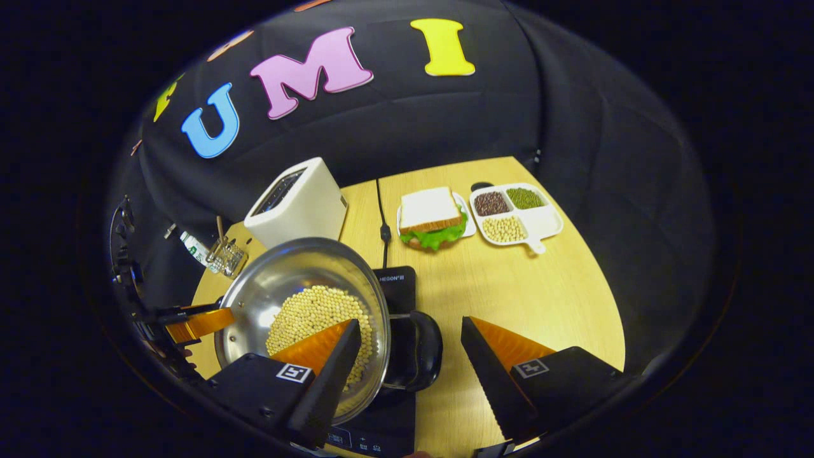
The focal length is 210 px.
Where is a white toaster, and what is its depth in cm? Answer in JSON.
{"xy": [297, 210], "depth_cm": 30.2}
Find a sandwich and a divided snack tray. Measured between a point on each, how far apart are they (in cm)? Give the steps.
Sandwich: at (434, 218), depth ≈ 32.5 cm
Divided snack tray: at (541, 220), depth ≈ 30.2 cm
Difference across the image ≈ 19.0 cm
Depth difference = 32.5 − 30.2 = 2.3 cm
Total distance = √(difference across the image² + depth difference²) = √(19.0² + 2.3²) = 19.1 cm
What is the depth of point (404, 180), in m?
0.529
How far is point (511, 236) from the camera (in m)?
0.300
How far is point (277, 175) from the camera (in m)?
0.611
